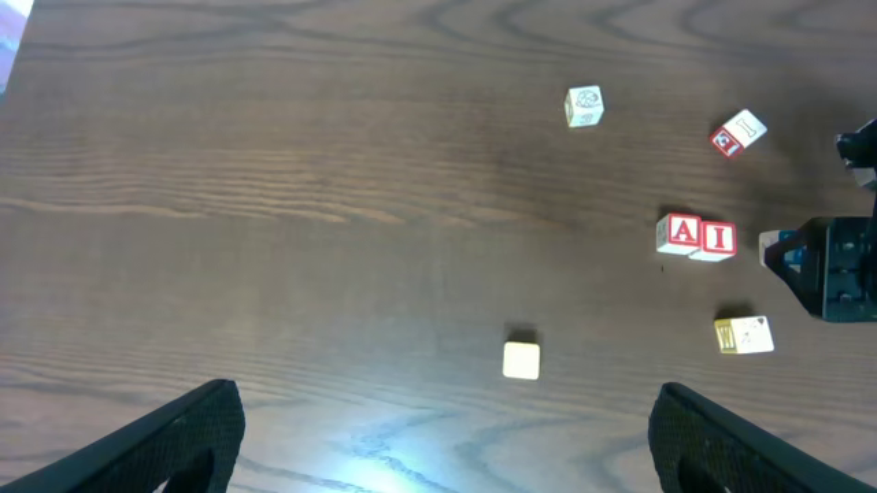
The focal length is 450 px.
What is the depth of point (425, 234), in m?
0.458
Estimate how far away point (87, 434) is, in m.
0.439
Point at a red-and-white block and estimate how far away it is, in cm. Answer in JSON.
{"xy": [744, 129], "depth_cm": 42.4}
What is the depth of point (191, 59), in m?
0.535
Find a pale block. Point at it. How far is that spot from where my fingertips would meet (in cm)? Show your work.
Where the fingertips would meet: at (437, 404), depth ≈ 9.5 cm
Pale block: at (522, 354), depth ≈ 39.3 cm
Forward = object depth − fingertip depth = 39.3 − 9.5 = 29.8 cm
Right of the fingertips ≈ 7.2 cm
Down from the fingertips ≈ 6.1 cm
Distance = √(forward² + right² + down²) = √(29.8² + 7.2² + 6.1²) = 31.3 cm
